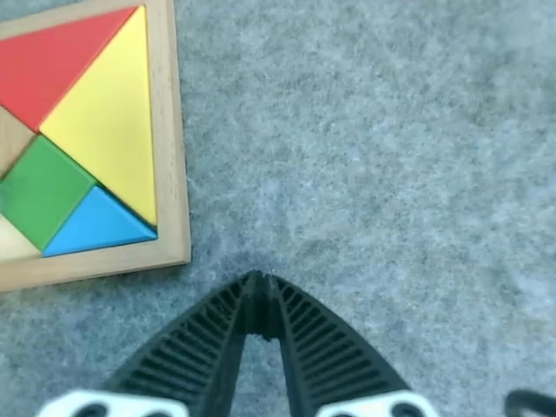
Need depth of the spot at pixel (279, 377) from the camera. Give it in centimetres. 13.7 cm
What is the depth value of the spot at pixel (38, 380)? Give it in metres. 0.150 m
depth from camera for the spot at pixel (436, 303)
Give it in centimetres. 13.5 cm
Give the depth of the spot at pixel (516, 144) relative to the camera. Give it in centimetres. 14.2 cm
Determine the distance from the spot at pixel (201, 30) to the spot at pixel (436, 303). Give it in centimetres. 14.6 cm
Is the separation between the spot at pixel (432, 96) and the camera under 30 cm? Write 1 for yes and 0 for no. 1
